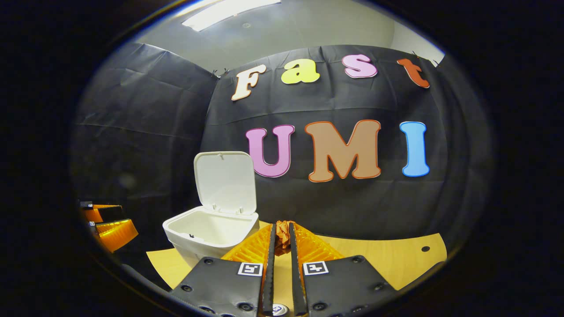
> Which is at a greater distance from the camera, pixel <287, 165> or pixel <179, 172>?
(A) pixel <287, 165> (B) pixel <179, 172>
B
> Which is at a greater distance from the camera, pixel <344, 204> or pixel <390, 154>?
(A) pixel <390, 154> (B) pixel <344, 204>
B
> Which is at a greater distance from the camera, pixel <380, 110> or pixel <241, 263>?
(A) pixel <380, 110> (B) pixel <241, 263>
A
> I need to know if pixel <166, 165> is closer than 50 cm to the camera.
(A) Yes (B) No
B
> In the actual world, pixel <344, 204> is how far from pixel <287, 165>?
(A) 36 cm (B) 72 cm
A
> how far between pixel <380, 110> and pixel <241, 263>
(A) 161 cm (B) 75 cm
B
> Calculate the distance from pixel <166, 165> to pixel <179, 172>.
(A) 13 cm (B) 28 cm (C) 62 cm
A
